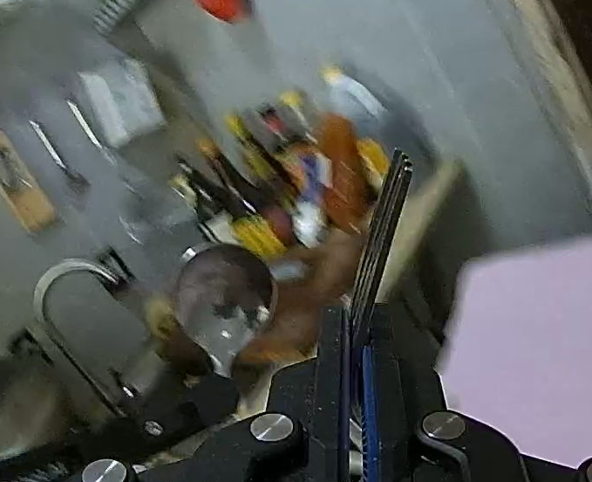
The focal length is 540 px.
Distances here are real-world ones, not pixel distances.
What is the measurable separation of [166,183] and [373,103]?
0.491 metres

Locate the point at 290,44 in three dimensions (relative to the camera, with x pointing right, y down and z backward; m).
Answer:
(-0.013, -0.365, -0.955)

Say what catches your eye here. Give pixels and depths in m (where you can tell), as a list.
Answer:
- faucet [42,300]: 0.760 m
- spoon [224,297]
- metal fork [384,240]

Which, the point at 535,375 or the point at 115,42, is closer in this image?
the point at 535,375

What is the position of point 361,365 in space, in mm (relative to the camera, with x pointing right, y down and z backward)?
(12, 24, -102)

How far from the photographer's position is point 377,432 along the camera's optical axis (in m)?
0.081

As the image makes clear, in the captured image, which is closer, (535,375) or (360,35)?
(535,375)

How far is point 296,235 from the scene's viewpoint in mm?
1016

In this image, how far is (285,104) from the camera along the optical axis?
40.03 inches

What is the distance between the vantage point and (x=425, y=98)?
0.879 meters

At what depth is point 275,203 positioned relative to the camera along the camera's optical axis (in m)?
1.024

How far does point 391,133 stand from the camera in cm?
87.3

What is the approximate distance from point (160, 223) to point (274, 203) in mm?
255

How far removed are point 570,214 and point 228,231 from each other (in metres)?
0.637

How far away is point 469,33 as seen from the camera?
767 millimetres

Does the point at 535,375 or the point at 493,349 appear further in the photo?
the point at 493,349

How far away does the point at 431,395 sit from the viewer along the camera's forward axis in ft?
0.295

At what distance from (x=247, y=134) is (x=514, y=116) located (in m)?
0.537
